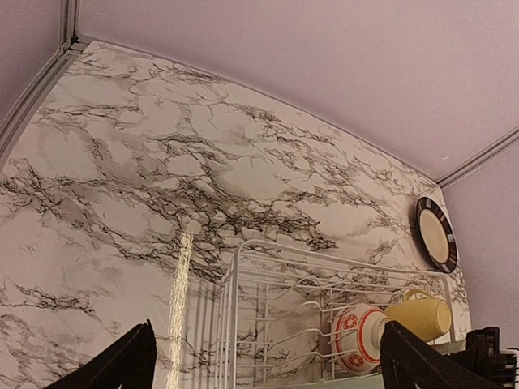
- Relative to the gripper, how far over to the left or right is the white-and-red bowl at (356, 337) in cm? Count right as positive.
= +12.2
- Please say if the yellow cup at (422, 315) is on the left or right of the tool.
= right
- How deep is the white-and-red bowl at (356, 337) relative to the fingertips, in the gripper's pointing direction in cm?
= 15.5
- wrist cam: the white-and-red bowl at (356, 337) above or below the jaws' center line, how far
I need it in cm. Positive means up.
= -21.6
- Determine if the end effector, advanced 8.1 cm along its pointing direction, would still be short of the yellow cup at (422, 315). Reply YES or NO.
= YES.
